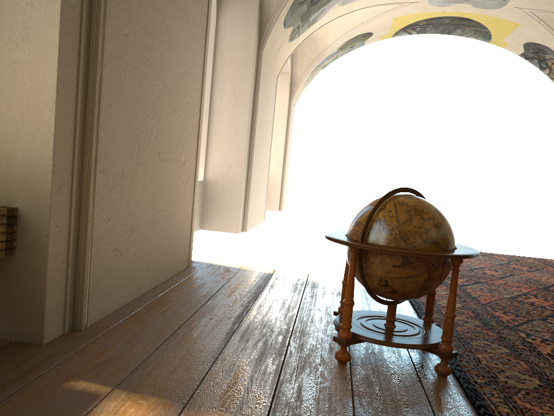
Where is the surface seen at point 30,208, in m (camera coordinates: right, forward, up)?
(-1.84, 3.79, 0.00)

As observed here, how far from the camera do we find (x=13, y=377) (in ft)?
10.6

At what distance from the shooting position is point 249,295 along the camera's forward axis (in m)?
5.99

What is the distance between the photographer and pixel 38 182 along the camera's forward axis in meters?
3.77

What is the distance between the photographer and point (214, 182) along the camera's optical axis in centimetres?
1165

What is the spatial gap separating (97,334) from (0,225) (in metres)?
1.18

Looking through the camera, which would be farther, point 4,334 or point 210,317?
point 210,317

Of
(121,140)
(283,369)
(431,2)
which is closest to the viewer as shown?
(283,369)

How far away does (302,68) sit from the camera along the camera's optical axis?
1910 cm

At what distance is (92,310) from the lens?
14.5ft

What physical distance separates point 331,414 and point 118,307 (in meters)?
2.64

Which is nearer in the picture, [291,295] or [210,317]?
[210,317]

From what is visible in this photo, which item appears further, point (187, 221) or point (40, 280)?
point (187, 221)

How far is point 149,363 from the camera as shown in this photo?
12.1 feet

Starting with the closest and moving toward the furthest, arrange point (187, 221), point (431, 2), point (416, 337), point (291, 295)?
1. point (416, 337)
2. point (291, 295)
3. point (187, 221)
4. point (431, 2)

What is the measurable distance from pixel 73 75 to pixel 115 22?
730 mm

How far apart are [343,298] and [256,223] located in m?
8.96

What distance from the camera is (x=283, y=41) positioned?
43.7 feet

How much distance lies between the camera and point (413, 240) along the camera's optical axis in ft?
12.8

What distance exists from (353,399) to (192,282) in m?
3.37

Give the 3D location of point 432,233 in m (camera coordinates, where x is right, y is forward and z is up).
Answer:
(1.20, 3.95, -0.20)

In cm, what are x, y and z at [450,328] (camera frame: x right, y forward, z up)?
(134, 392, -93)

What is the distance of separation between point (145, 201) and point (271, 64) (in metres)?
8.83
